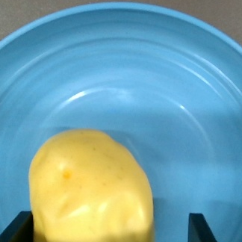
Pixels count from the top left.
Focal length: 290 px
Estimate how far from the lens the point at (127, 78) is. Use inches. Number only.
6.5

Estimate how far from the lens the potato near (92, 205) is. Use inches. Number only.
4.9

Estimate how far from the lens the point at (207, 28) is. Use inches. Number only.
5.8

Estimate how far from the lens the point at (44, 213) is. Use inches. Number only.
5.1

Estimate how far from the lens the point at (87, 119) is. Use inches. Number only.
6.6

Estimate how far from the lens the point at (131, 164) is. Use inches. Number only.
5.6

